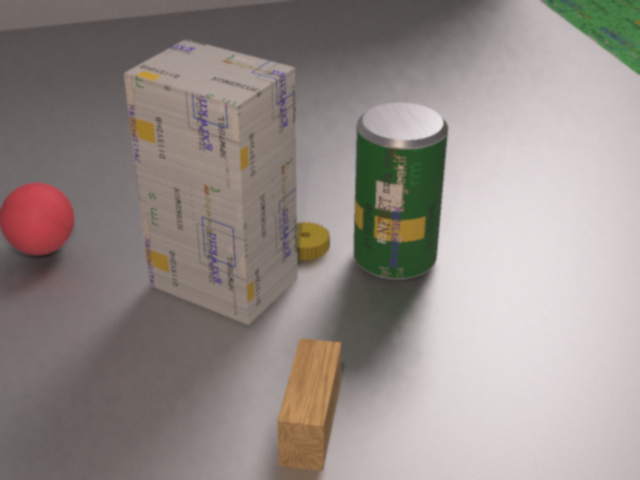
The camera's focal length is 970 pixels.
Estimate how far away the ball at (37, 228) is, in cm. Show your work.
Actual span ≈ 5.5 cm
Opposite edges: (37, 183), (37, 254)
Span in pixels = 254 − 183 = 71 px
Depth = focal length × actual span ÷ span in pixels = 970 × 5.5 ÷ 71 = 75.1 cm
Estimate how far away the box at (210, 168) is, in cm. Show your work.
Actual span ≈ 19.1 cm
Opposite edges: (208, 45), (214, 311)
Span in pixels = √((214 − 208)² + (311 − 45)²) = 266 px
Depth = focal length × actual span ÷ span in pixels = 970 × 19.1 ÷ 266 = 69.7 cm
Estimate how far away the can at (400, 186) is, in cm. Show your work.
Actual span ≈ 13.2 cm
Opposite edges: (398, 279), (402, 103)
Span in pixels = √((402 − 398)² + (279 − 103)²) = 176 px
Depth = focal length × actual span ÷ span in pixels = 970 × 13.2 ÷ 176 = 72.8 cm
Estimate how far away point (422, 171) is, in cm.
68.7
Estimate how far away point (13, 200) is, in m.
0.738
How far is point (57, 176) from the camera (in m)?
0.870
